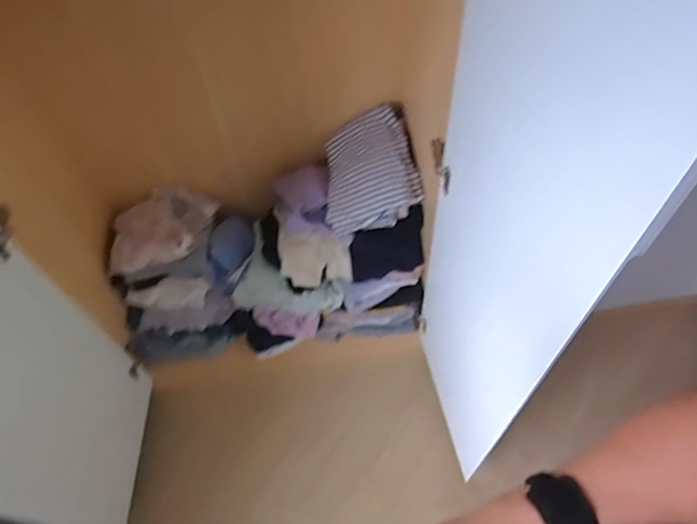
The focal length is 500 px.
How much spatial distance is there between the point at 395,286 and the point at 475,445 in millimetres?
461

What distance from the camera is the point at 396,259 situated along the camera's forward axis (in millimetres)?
1348

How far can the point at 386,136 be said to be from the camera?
1271mm

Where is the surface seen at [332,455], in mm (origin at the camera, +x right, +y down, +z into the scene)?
(-46, 558, 1438)

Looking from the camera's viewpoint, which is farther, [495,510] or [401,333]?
[401,333]

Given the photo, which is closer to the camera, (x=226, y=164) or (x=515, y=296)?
(x=515, y=296)

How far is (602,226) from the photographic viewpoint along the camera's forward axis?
818mm

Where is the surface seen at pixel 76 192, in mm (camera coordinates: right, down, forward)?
(-695, -177, 1272)

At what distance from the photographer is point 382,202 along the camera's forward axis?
4.013 feet

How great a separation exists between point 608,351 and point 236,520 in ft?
3.449

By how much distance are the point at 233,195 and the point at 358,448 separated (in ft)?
2.722

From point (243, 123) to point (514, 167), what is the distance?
31.84 inches

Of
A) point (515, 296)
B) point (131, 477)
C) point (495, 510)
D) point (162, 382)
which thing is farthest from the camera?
point (162, 382)

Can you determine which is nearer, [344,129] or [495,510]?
[495,510]

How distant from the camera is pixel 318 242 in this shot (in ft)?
4.334

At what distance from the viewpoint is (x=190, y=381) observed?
1422mm

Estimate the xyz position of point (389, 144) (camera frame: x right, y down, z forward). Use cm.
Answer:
(10.3, -29.6, 126.0)

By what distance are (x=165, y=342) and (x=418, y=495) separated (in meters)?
0.825

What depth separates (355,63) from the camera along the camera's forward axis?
122.3cm

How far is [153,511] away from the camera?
1279 millimetres

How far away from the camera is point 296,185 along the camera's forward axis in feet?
4.219

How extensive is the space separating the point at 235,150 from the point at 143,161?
24.5cm

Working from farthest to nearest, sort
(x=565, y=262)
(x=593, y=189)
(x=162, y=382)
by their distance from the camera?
(x=162, y=382) > (x=565, y=262) > (x=593, y=189)
